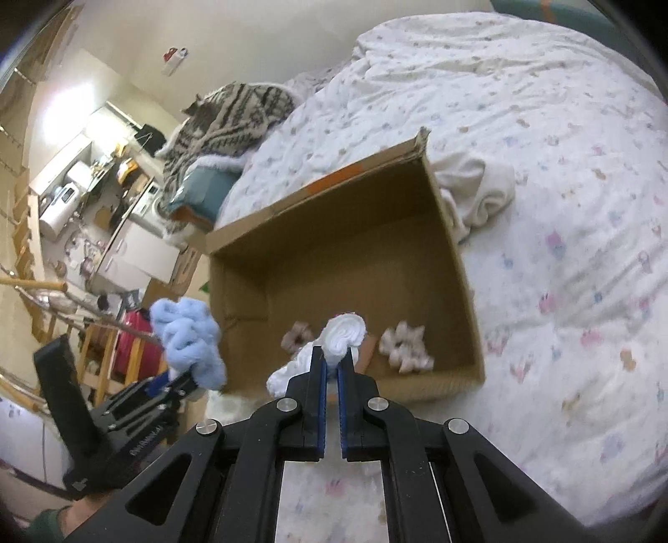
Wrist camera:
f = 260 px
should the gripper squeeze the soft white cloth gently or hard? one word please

gently

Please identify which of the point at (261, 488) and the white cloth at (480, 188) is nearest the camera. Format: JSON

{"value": "point at (261, 488)"}

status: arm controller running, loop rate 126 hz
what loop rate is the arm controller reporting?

the loop rate is 126 hz.

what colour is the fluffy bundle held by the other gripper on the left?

it's light blue.

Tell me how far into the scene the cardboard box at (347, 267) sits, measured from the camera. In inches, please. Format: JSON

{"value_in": 13}

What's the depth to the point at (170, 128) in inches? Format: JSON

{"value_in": 91}

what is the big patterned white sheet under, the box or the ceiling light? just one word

box

